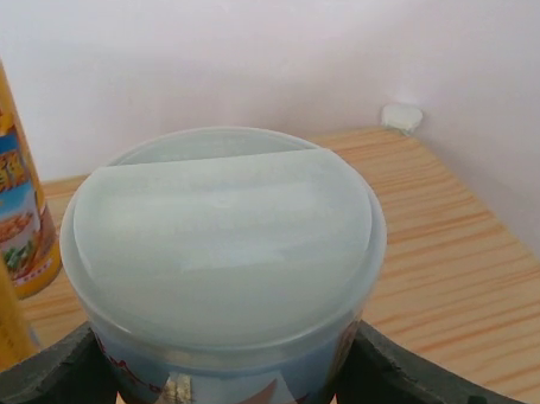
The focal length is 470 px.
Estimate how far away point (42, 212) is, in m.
0.270
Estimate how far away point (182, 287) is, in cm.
8.2
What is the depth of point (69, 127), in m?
0.578
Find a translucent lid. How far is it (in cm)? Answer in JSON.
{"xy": [239, 250], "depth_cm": 8.7}
